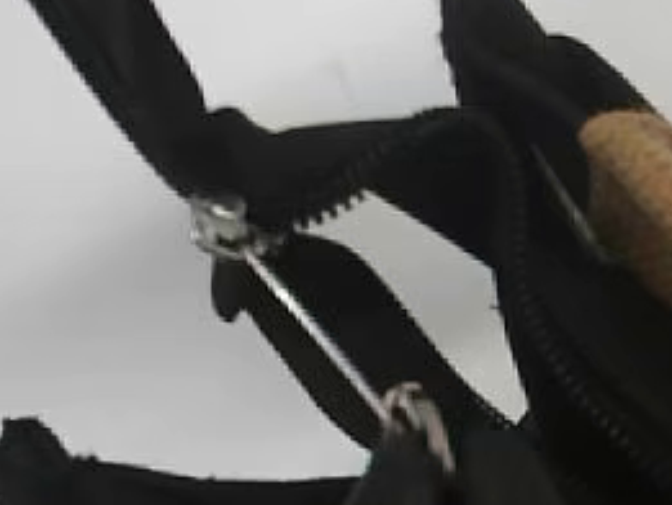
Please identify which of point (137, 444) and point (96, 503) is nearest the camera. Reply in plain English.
Of point (137, 444) and point (96, 503), the one in front from the camera's view is point (96, 503).
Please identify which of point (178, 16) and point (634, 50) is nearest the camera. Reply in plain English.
Of point (178, 16) and point (634, 50), the one in front from the camera's view is point (634, 50).
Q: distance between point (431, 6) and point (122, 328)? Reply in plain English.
Point (122, 328) lies at a distance from point (431, 6) of about 5.8 inches.
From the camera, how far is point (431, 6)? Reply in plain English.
Seen from the camera, point (431, 6) lies at a depth of 16.8 inches.
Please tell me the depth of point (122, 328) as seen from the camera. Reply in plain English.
Point (122, 328) has a depth from the camera of 16.3 inches.
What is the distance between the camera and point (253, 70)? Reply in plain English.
Point (253, 70) sits 17.5 inches from the camera.
